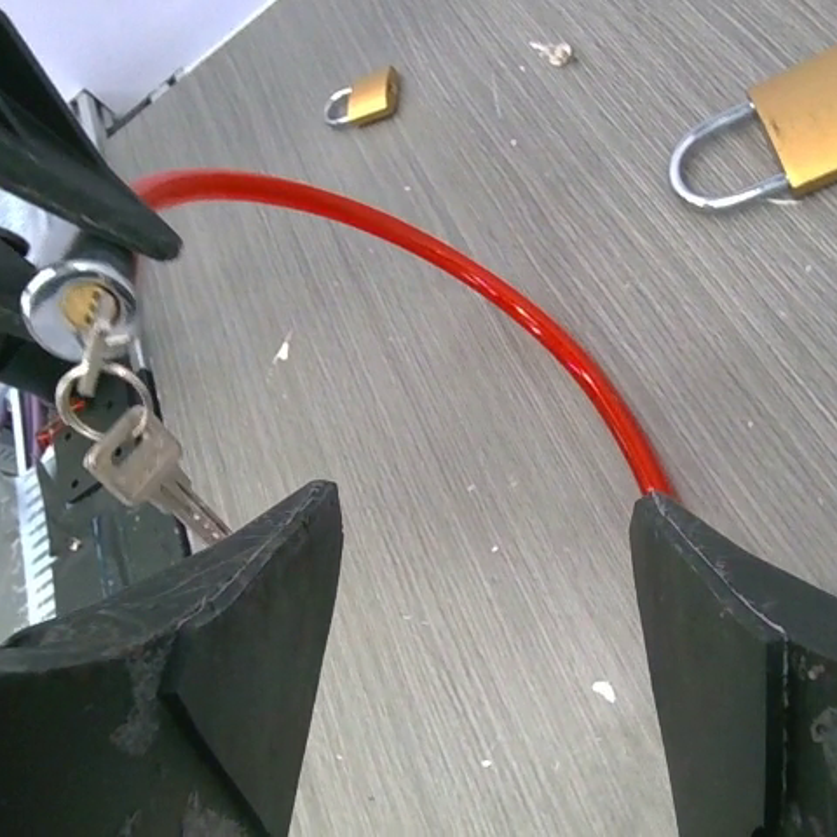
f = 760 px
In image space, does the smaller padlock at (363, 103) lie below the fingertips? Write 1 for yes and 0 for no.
0
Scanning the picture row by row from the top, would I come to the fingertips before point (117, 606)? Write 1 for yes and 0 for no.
1
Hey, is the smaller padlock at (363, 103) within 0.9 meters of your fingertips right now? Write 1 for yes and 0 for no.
1
